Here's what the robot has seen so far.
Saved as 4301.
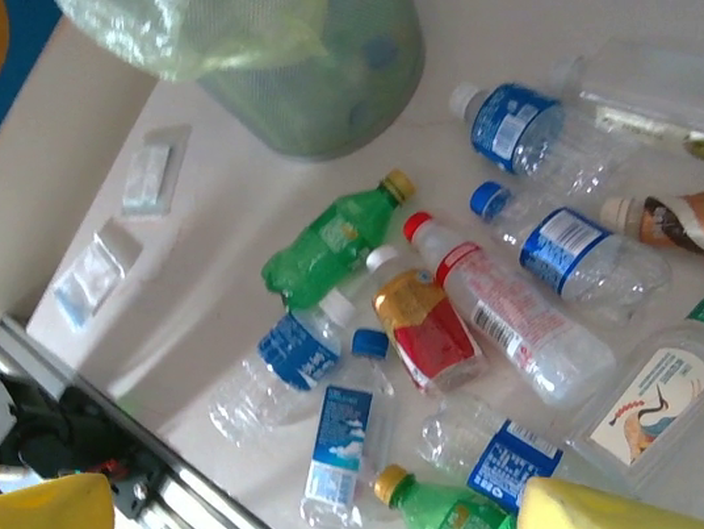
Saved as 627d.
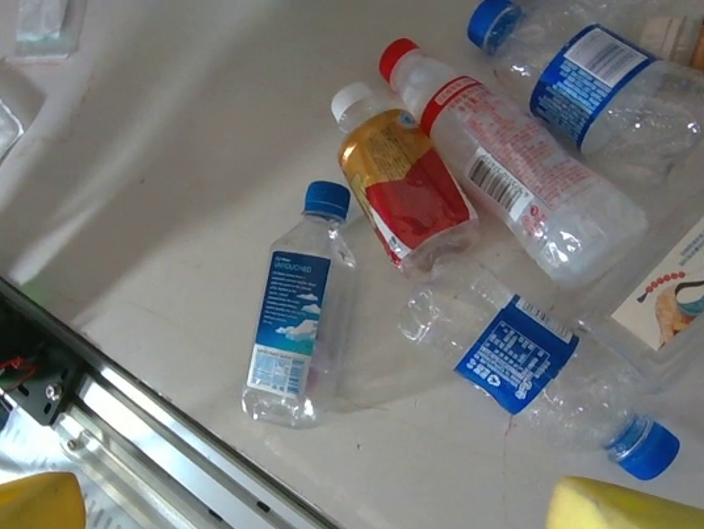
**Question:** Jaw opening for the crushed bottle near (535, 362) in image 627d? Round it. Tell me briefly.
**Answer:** About 2 inches across.

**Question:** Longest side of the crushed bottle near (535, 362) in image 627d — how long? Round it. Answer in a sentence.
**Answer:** It measures roughly 6 inches.

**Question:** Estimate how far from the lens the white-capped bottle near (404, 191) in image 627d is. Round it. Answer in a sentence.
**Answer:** It's roughly 12 inches from the lens.

